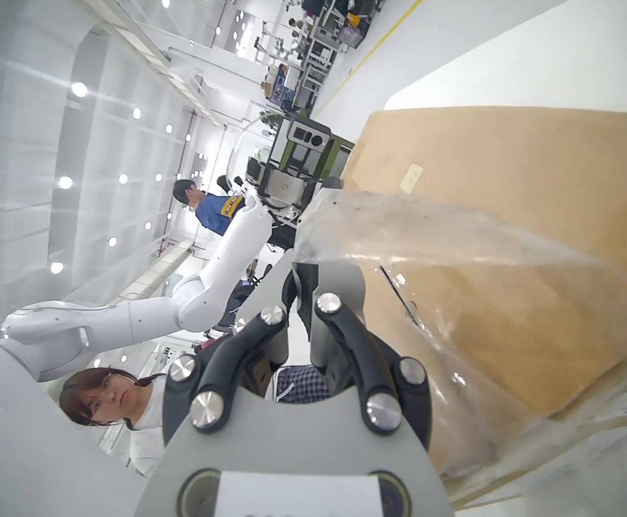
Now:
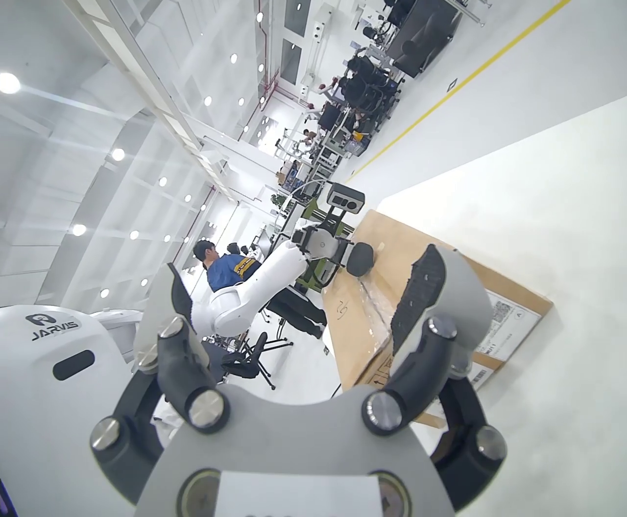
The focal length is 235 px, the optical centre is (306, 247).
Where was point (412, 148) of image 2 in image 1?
[427, 29]
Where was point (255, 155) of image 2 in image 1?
[234, 63]
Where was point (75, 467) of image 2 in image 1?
out of view
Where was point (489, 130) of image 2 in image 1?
out of view
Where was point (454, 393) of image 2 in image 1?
on the gripper
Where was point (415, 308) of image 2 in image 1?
on the gripper
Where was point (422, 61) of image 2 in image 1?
out of view
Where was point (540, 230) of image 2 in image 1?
out of view
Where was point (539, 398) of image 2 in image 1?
out of view
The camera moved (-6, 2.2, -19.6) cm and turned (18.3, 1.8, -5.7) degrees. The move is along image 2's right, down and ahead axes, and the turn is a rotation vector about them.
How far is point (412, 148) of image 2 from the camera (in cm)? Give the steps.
In image 1: (427, 29)
Lens distortion: too large to triangulate
Depth: about 254.2 cm
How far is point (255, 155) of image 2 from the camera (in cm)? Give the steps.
In image 1: (234, 63)
Lens distortion: too large to triangulate
Depth: about 539.9 cm
